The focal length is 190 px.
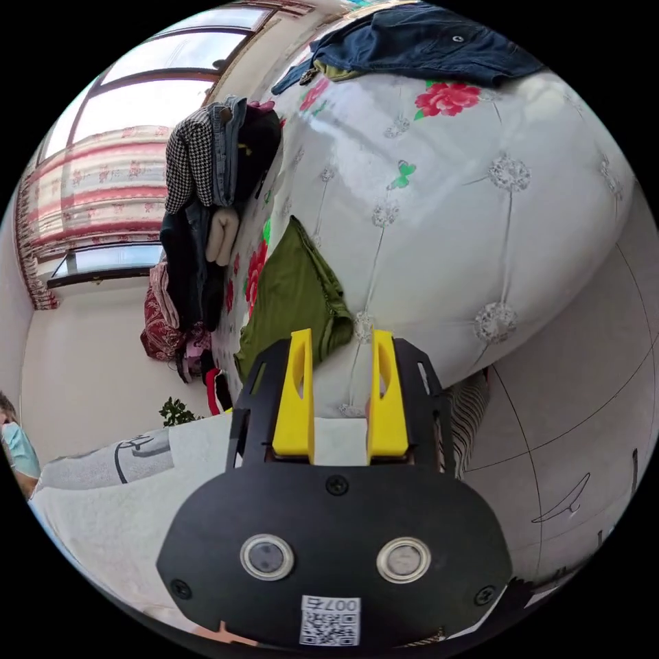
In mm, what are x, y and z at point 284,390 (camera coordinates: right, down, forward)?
(-20, 22, 80)

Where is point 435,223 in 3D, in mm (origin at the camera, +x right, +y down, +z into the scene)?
(72, -80, 109)

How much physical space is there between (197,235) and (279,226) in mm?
362

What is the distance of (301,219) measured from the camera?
231 millimetres

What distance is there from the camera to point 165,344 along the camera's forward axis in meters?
1.03

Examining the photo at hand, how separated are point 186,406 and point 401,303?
1570mm

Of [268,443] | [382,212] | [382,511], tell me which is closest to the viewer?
[382,511]

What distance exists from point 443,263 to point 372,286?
0.06 meters

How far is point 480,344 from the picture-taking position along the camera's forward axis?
0.333 feet

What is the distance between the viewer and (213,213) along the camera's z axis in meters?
0.42

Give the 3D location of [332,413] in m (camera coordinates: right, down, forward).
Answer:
(0.002, 0.084, 0.211)

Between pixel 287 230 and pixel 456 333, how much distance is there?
25.0 cm

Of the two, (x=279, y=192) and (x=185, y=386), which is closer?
(x=279, y=192)

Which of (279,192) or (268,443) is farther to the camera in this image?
(279,192)

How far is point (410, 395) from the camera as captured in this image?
0.07 meters

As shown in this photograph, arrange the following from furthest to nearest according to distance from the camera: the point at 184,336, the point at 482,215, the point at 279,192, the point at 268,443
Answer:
the point at 184,336 → the point at 279,192 → the point at 482,215 → the point at 268,443

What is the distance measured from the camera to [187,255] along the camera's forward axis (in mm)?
486

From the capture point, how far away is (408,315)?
134 millimetres

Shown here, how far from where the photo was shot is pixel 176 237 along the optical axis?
1.374 feet

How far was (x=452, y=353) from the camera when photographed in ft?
0.38

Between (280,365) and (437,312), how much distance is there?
10.4 cm

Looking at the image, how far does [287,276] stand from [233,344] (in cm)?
44.3

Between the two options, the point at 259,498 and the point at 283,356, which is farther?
the point at 283,356
